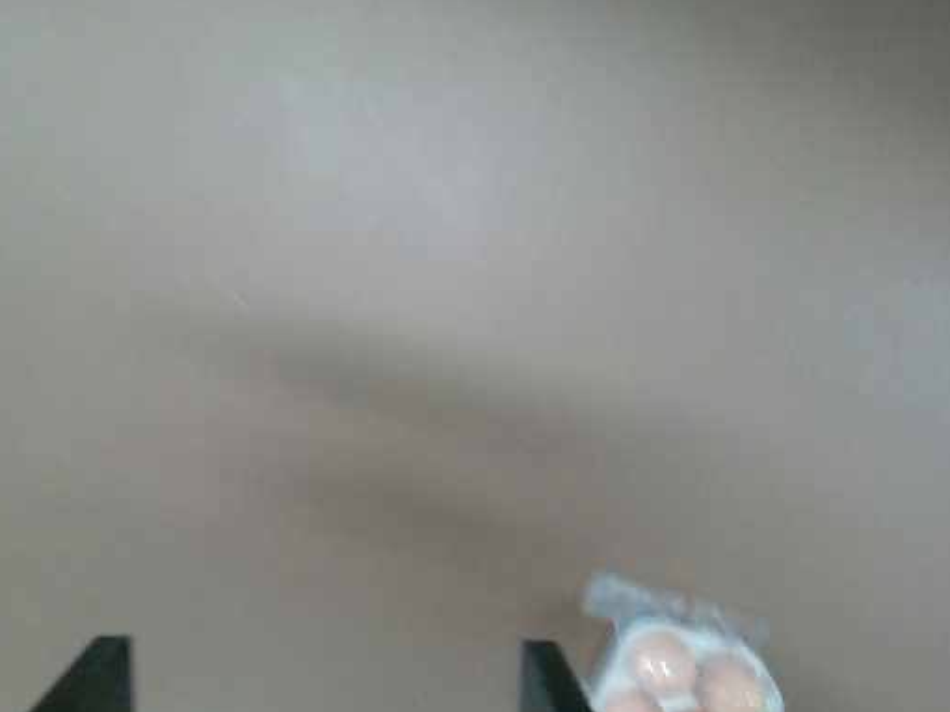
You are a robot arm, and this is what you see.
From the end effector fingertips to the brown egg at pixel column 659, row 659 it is 39.6 centimeters.
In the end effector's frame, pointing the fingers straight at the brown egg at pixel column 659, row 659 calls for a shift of 20.2 centimeters right and 14.8 centimeters down.
